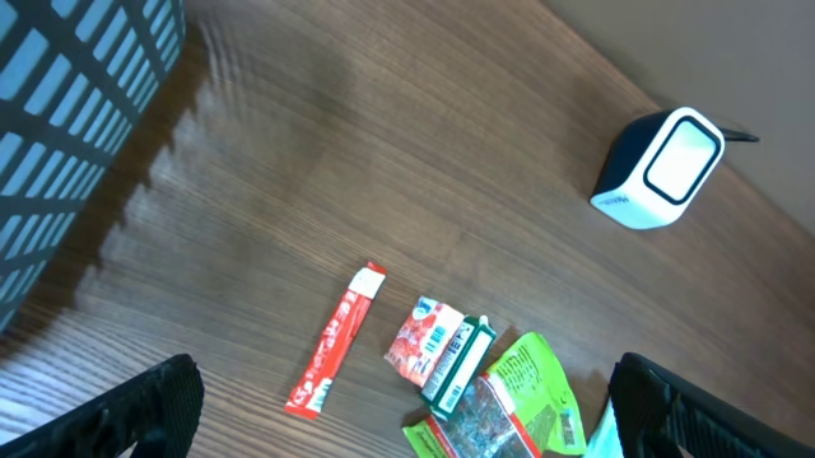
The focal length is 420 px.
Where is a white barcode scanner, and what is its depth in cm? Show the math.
Pixel: (666, 153)
Endpoints: (628, 124), (695, 192)
Size in pixels = sqrt((695 - 628)^2 + (192 - 124)^2) = 95 px
Actual size: about 10.6 cm
Distance from the camera = focal length * actual size / size in pixels = 420 * 10.6 / 95 = 46.9 cm
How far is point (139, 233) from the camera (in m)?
0.336
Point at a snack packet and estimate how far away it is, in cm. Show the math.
Pixel: (431, 325)
Endpoints: (401, 374), (443, 304)
Size in pixels = sqrt((443 - 401)^2 + (374 - 304)^2) = 82 px
Actual size: about 7.2 cm
Distance from the camera = focal length * actual size / size in pixels = 420 * 7.2 / 82 = 36.9 cm
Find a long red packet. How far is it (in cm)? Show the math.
Pixel: (307, 398)
Endpoints: (299, 415), (372, 264)
Size in pixels = sqrt((372 - 299)^2 + (415 - 264)^2) = 168 px
Actual size: about 15.2 cm
Distance from the camera = focal length * actual size / size in pixels = 420 * 15.2 / 168 = 38.0 cm
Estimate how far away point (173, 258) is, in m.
0.345
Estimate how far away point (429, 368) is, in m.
0.366
